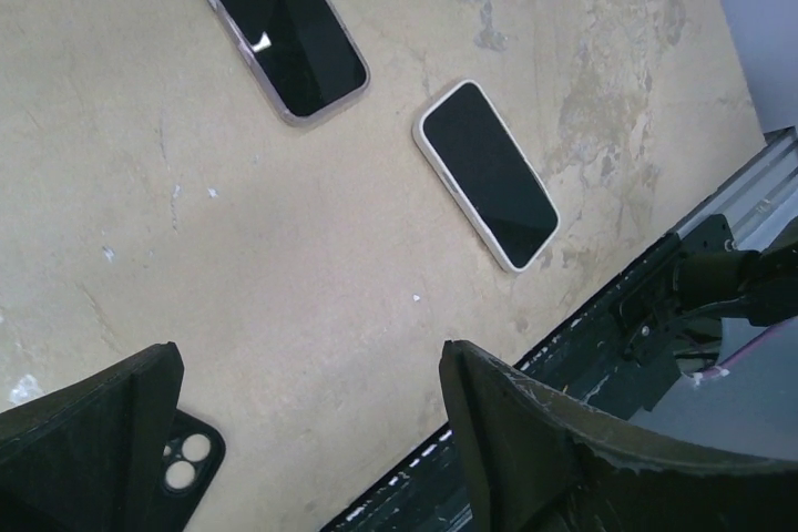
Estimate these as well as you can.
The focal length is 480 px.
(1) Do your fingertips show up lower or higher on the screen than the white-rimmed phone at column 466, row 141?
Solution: lower
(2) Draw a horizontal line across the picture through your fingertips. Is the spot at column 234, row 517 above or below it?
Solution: below
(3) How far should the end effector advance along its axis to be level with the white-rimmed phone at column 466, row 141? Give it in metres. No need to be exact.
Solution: 0.24 m
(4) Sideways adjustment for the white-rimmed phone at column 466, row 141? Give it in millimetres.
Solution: 107 mm to the right
